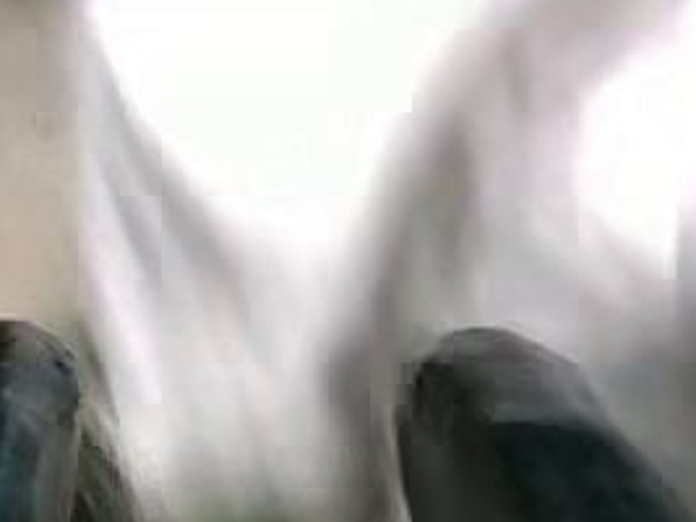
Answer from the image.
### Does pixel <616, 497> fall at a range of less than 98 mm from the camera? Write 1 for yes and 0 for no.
1

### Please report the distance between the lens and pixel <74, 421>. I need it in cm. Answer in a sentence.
The camera is separated from pixel <74, 421> by 8.9 cm.

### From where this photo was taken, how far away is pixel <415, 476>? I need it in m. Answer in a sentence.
Pixel <415, 476> sits 0.095 m from the camera.

